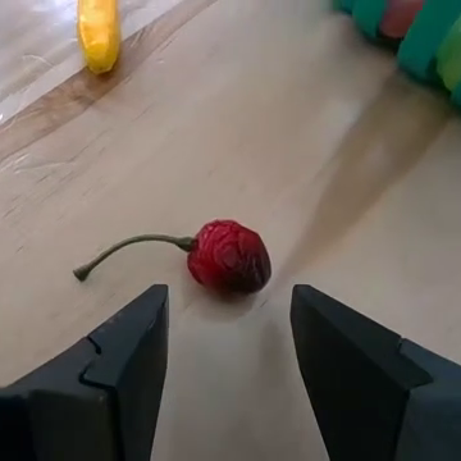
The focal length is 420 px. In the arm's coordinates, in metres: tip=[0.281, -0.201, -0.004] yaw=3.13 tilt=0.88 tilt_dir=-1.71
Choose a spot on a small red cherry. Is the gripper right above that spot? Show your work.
Small red cherry: pixel (228, 256)
Spot straight below the gripper: (229, 319)
Gap right in the picture ≈ -0.003 m
Gap up in the picture ≈ 0.013 m
Picture right, in the arm's axes = (cos(yaw), sin(yaw)) = (cos(3.13), sin(3.13)) = (-1.000, 0.012)
Picture up, in the arm's axes = (-sin(yaw), cos(yaw)) = (-0.012, -1.000)
Move = gap right × picture right + gap up × picture up = -0.003 × (-1.000, 0.012) + 0.013 × (-0.012, -1.000) = (0.003, -0.013) m
New position = tip + move = (0.281, -0.201) + (0.003, -0.013) = (0.284, -0.214) m
Distance to move = √(0.003² + (-0.013)²) = 0.013 m
Lined up (within 0.02 m)? 0.013 < 0.02, so yes
